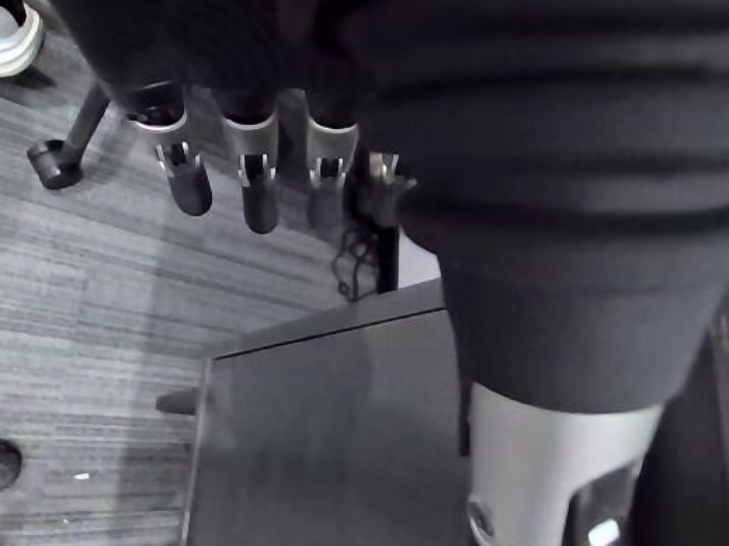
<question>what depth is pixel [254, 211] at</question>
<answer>7.4 inches</answer>
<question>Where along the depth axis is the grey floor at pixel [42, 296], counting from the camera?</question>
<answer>20.9 inches</answer>
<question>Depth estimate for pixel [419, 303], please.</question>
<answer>8.6 inches</answer>
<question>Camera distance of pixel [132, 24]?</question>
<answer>2.6 inches</answer>
